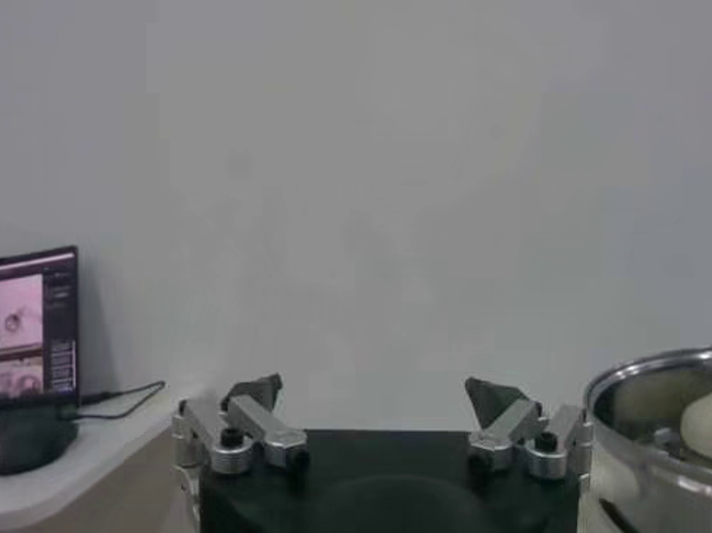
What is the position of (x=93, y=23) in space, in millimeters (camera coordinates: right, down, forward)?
(-428, -395, 772)

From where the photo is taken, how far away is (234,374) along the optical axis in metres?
0.749

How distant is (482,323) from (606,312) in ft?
0.555

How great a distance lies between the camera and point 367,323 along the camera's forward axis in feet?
2.338

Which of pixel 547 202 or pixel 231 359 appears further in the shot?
pixel 231 359

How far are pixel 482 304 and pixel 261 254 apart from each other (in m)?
0.339

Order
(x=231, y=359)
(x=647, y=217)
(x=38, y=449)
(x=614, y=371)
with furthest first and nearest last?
(x=231, y=359) → (x=647, y=217) → (x=38, y=449) → (x=614, y=371)

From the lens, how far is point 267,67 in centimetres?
72.8

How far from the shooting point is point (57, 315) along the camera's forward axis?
0.741 metres

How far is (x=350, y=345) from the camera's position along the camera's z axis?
2.356ft

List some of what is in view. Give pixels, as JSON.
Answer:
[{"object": "steel wall", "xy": [647, 433]}]

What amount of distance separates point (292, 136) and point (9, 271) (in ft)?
1.669

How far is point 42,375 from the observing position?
0.729 metres

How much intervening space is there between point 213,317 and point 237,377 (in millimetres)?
100

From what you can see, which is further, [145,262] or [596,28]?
[145,262]

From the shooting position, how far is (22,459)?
49.6 cm

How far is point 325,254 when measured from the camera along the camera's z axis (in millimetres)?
721

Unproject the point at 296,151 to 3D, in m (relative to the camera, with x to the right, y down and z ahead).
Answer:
(-0.090, -0.174, 0.725)
